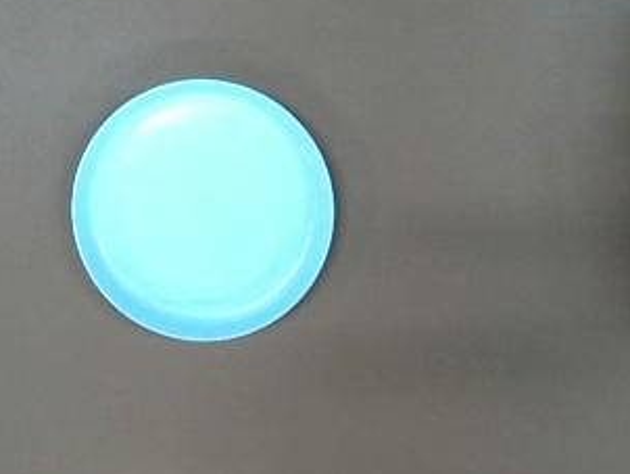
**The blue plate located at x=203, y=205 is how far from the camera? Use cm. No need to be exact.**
The blue plate located at x=203, y=205 sits about 59 cm away.

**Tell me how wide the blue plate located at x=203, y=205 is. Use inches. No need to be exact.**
Something like 7 in.

